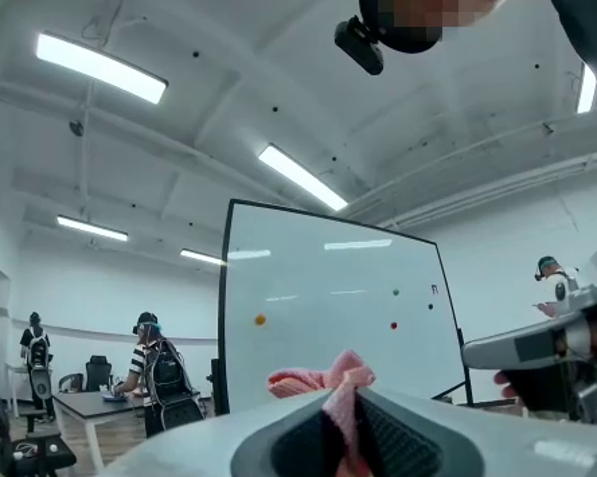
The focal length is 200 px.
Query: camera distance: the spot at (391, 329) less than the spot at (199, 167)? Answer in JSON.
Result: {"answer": true}
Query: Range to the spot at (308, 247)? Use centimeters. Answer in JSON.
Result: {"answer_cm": 85.6}
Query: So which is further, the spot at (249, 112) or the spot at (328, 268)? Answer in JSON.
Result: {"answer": "spot at (249, 112)"}
